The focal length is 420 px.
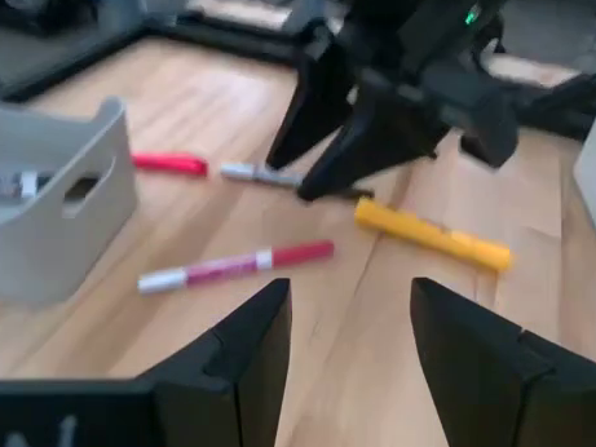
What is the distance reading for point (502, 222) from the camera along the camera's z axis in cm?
34.1

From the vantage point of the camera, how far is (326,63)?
262 mm

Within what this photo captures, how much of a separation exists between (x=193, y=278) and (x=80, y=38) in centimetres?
288.7

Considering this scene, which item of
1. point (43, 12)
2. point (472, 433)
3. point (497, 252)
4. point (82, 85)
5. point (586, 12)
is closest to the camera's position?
point (472, 433)

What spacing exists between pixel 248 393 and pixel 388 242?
26.9 centimetres

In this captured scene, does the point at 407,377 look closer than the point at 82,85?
Yes

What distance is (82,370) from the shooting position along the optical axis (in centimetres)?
24.5

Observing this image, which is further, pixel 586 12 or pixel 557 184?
pixel 586 12

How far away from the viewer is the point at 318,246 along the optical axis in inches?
12.02

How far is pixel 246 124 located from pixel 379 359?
10.98 inches

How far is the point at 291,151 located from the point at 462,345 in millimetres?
217

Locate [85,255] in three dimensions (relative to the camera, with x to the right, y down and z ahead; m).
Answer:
(-0.141, 0.021, 0.285)

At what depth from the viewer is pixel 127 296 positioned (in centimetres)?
28.1

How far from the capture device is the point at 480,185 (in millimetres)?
375

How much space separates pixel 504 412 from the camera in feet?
0.20

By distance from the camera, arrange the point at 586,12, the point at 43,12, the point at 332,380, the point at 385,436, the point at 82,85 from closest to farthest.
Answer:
1. the point at 385,436
2. the point at 332,380
3. the point at 82,85
4. the point at 43,12
5. the point at 586,12

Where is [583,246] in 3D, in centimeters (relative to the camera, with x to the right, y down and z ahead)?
(23.0, 1.8, 32.4)

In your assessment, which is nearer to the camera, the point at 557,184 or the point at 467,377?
the point at 467,377

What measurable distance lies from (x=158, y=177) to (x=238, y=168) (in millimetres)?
70

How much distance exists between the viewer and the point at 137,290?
286 millimetres

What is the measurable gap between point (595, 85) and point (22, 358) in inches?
20.47

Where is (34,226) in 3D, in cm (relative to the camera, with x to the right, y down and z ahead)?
(-14.3, 0.2, 23.2)

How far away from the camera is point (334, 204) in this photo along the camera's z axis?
35.1 cm
